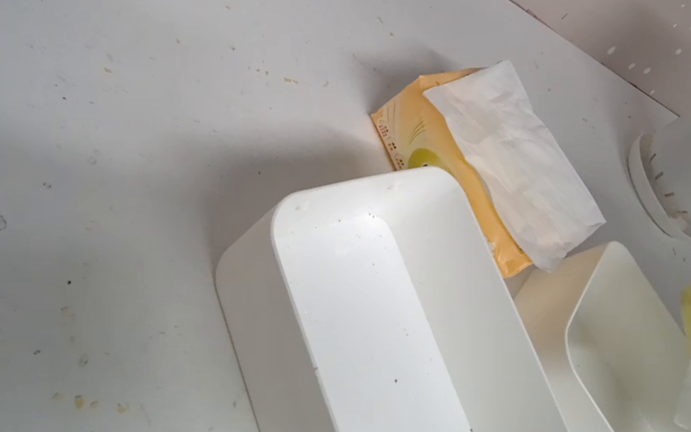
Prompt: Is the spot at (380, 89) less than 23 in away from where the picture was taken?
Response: Yes.

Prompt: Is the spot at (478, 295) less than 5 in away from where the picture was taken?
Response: No.

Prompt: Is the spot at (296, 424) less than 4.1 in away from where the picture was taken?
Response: No.

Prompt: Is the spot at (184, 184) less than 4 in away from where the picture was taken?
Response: No.

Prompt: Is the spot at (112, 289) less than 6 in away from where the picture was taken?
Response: No.

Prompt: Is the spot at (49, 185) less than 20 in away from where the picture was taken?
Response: Yes.

